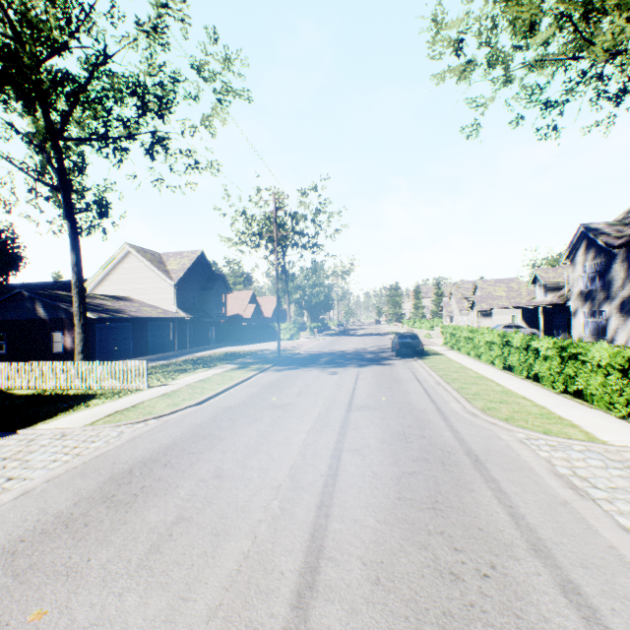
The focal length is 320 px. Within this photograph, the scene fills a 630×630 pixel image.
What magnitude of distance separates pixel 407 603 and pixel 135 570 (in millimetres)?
3064

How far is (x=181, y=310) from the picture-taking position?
3238 centimetres

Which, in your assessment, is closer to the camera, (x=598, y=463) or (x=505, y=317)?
(x=598, y=463)

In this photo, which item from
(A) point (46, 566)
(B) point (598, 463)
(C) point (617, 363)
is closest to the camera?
(A) point (46, 566)

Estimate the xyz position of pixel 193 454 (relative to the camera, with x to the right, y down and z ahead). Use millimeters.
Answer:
(-2641, 3026, 6844)

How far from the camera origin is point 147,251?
3484 cm

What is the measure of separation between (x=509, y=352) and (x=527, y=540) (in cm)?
1224

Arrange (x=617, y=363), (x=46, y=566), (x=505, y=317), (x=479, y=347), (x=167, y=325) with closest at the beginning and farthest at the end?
(x=46, y=566)
(x=617, y=363)
(x=479, y=347)
(x=167, y=325)
(x=505, y=317)

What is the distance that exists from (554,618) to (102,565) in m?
4.84

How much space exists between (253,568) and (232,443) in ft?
12.9

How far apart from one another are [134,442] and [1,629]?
4812 mm

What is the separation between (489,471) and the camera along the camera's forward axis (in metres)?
5.69

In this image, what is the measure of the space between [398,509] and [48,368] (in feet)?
54.6

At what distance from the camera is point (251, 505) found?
489cm

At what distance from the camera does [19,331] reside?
23.2m

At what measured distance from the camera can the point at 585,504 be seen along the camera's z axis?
182 inches

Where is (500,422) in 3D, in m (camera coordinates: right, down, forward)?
(4.67, 2.71, 7.92)

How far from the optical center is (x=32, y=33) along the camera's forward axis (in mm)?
10812

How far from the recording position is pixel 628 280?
20109 millimetres

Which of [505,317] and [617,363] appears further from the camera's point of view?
[505,317]

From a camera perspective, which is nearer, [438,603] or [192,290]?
[438,603]

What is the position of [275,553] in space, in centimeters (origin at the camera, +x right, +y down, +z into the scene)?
(-49, 293, 387)

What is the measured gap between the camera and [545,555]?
12.1 feet
